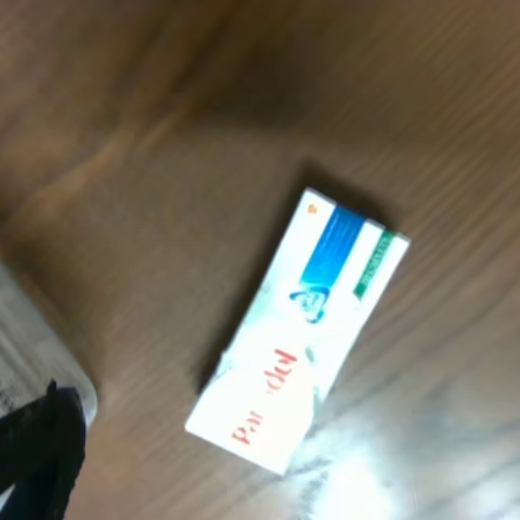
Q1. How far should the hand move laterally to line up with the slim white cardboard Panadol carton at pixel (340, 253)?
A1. Right by 1.0 centimeters.

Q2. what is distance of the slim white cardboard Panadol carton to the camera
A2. ~20.0 centimeters.

